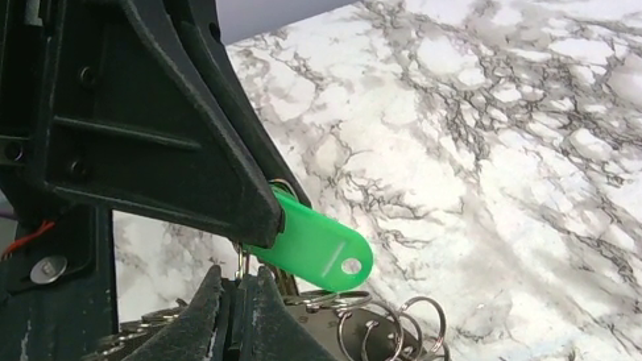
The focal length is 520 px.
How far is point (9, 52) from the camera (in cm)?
16.1
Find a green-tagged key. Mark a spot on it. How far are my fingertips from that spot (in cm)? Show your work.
Where the fingertips would meet: at (247, 279), depth ≈ 14.9 cm
Green-tagged key: at (321, 250), depth ≈ 15.5 cm
Forward = object depth - fingertip depth = 15.5 - 14.9 = 0.6 cm
Right of the fingertips ≈ 2.2 cm
Down from the fingertips ≈ -0.8 cm
Total distance = sqrt(forward^2 + right^2 + down^2) = sqrt(0.6^2 + 2.2^2 + (-0.8)^2) = 2.4 cm
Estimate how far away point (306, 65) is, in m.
0.571
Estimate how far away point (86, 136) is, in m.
0.169
